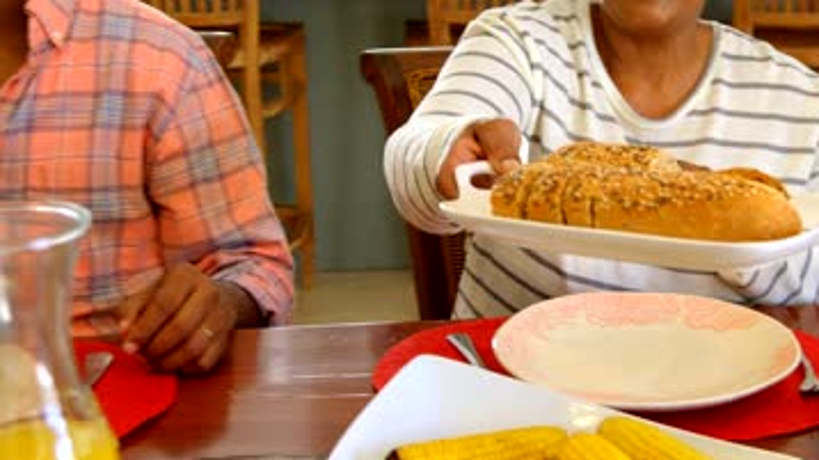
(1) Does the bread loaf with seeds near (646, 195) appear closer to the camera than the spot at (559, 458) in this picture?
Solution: nope
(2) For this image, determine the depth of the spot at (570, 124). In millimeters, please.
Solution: 1793 mm
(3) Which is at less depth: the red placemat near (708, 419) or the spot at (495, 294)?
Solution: the red placemat near (708, 419)
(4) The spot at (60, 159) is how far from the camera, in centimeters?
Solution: 159 cm
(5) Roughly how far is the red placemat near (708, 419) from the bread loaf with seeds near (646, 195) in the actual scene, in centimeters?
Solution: 18 cm
